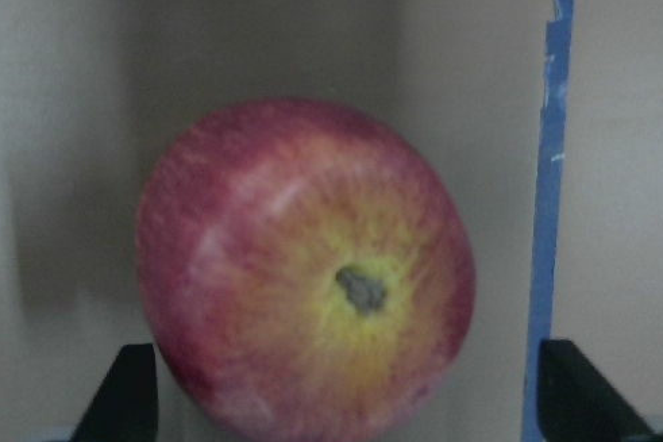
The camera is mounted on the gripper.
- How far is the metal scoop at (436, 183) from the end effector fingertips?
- I don't see the metal scoop anywhere in the frame.
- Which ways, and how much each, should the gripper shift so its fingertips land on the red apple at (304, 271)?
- Left by 0.4 in, then up by 1.4 in, then back by 1.6 in.
